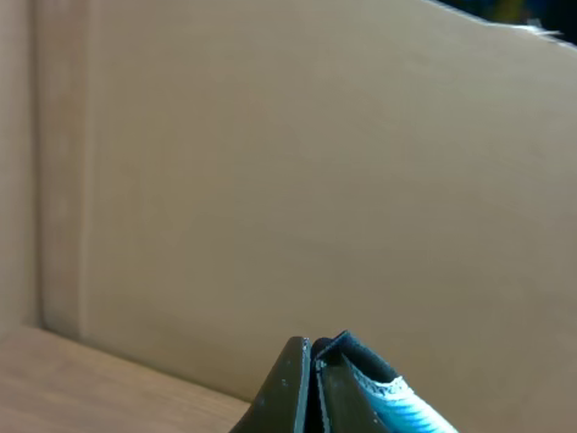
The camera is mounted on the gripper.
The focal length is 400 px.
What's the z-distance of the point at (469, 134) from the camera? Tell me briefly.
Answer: 0.490 m, roughly.
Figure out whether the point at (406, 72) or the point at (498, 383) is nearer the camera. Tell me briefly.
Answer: the point at (406, 72)
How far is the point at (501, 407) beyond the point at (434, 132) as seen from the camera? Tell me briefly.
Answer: Approximately 0.181 m.
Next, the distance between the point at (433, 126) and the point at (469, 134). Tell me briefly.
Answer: The distance is about 0.046 m.
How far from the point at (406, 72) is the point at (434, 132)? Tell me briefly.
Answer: roughly 0.084 m
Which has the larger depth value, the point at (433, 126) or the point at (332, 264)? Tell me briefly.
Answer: The point at (332, 264) is more distant.
